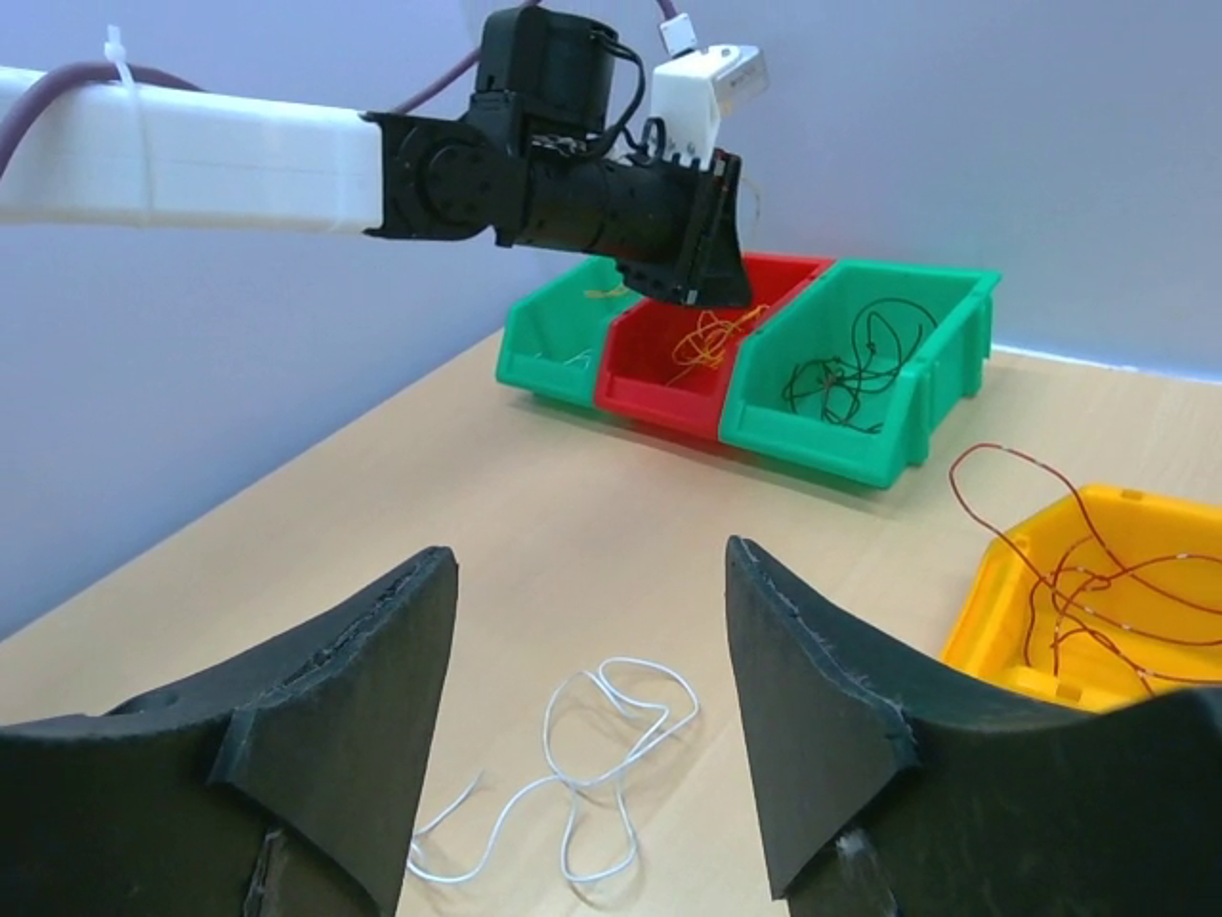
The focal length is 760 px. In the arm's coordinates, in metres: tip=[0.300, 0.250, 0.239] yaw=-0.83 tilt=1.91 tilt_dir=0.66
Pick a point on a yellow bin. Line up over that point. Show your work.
Yellow bin: pixel (1003, 621)
Going straight down, the gripper lands: below the picture
Offset right in the picture: about 0.138 m
Offset up in the picture: about 0.129 m
Picture right, in the arm's axes = (cos(yaw), sin(yaw)) = (cos(-0.83), sin(-0.83)) = (0.675, -0.738)
Picture up, in the arm's axes = (-sin(yaw), cos(yaw)) = (0.738, 0.675)
Move = offset right * picture right + offset up * picture up = 0.138 * (0.675, -0.738) + 0.129 * (0.738, 0.675) = (0.188, -0.015) m
Target = tip + move = (0.300, 0.250) + (0.188, -0.015) = (0.488, 0.235) m
Distance to move = sqrt(0.188^2 + (-0.015)^2) = 0.189 m
Lined up before the move (within 0.02 m)? 0.189 >= 0.02, so no
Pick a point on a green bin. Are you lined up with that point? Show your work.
Green bin: pixel (898, 411)
Going straight down, the gripper lands: below the picture
Offset right in the picture: about 0.140 m
Offset up in the picture: about 0.270 m
Picture right, in the arm's axes = (cos(yaw), sin(yaw)) = (cos(-0.83), sin(-0.83)) = (0.675, -0.738)
Picture up, in the arm's axes = (-sin(yaw), cos(yaw)) = (0.738, 0.675)
Move = offset right * picture right + offset up * picture up = 0.140 * (0.675, -0.738) + 0.270 * (0.738, 0.675) = (0.294, 0.079) m
Target = tip + move = (0.300, 0.250) + (0.294, 0.079) = (0.594, 0.329) m
Distance to move = sqrt(0.294^2 + 0.079^2) = 0.304 m
Lined up (within 0.02 m)? 0.304 >= 0.02, so no
